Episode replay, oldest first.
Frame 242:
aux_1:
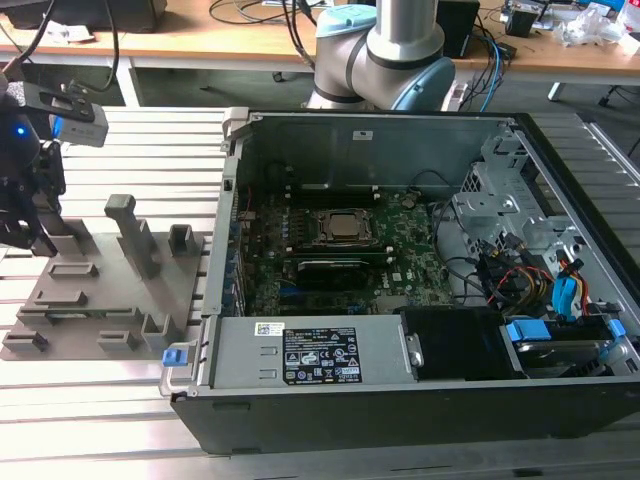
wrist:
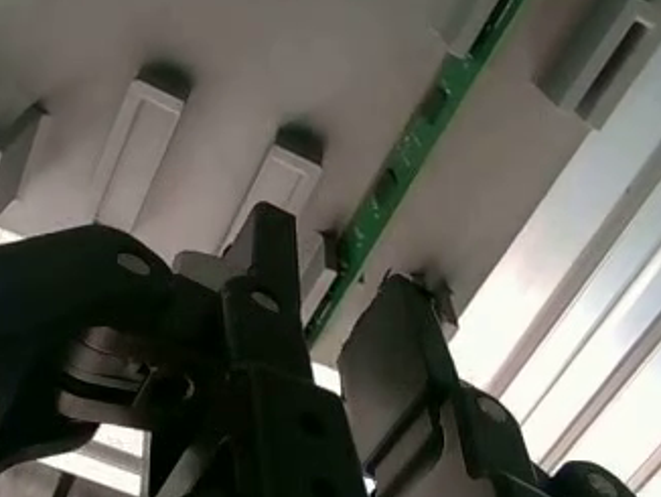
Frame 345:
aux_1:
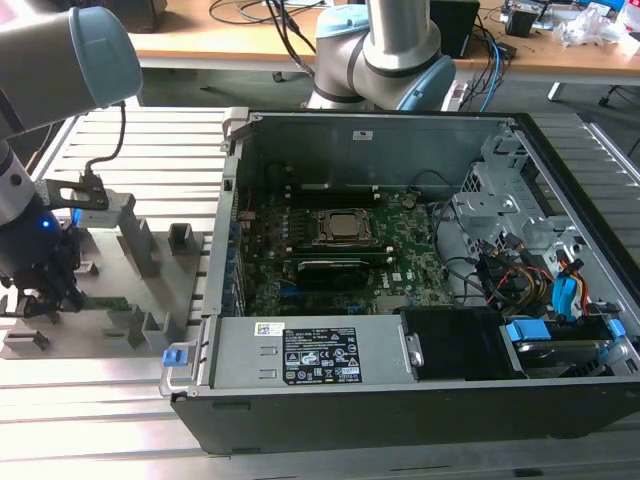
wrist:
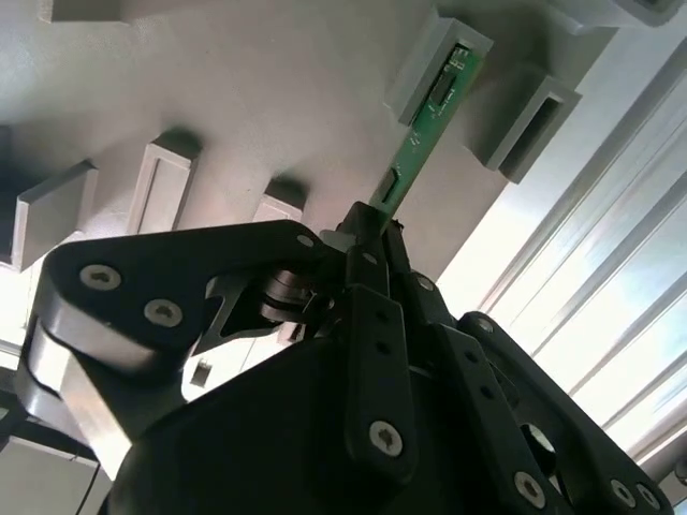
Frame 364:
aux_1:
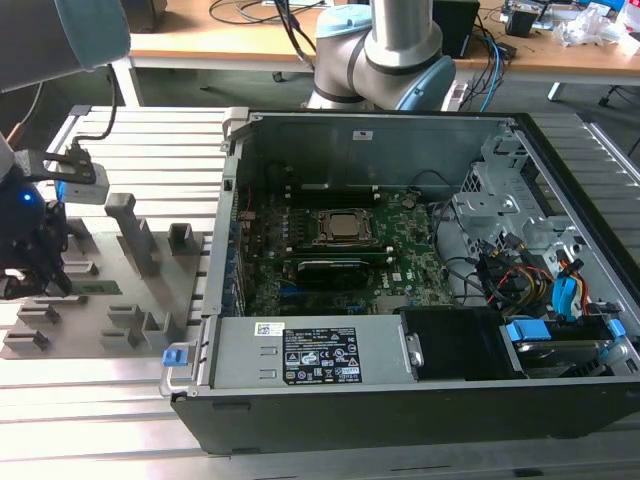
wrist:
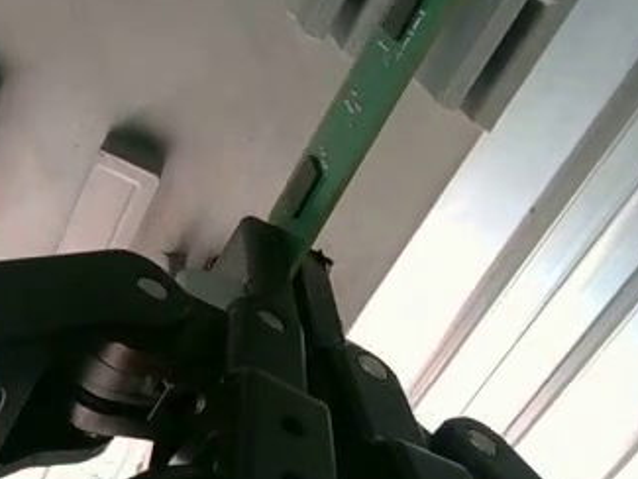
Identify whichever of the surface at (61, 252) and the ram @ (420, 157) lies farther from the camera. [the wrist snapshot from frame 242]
the ram @ (420, 157)
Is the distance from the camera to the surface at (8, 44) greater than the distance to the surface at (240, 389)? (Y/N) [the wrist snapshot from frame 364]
Y
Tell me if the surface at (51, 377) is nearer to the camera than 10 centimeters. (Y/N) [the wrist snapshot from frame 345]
Y
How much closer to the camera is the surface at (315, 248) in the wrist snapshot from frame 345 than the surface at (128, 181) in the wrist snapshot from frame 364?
7.9 centimeters
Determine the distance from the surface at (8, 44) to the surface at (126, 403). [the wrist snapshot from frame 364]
12.4 centimeters
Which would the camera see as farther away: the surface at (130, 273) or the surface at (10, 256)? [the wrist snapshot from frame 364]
the surface at (10, 256)
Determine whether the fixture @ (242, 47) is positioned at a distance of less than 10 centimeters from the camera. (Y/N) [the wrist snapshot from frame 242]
N
